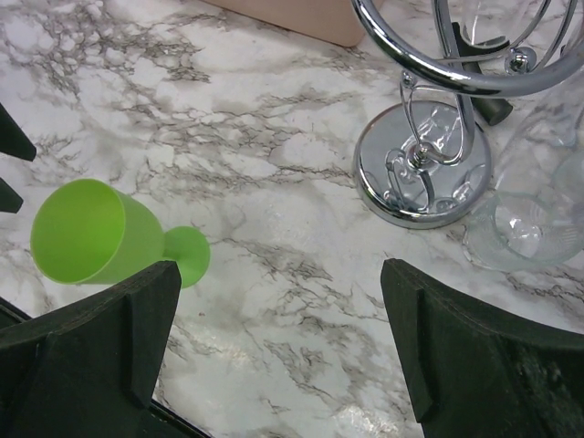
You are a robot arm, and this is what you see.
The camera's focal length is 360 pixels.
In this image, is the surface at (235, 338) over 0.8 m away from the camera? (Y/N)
N

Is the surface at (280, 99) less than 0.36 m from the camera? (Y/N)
N

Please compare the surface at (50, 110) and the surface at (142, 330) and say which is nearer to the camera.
The surface at (142, 330)

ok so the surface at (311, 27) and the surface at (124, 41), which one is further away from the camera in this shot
The surface at (124, 41)

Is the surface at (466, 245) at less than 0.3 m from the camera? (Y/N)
N

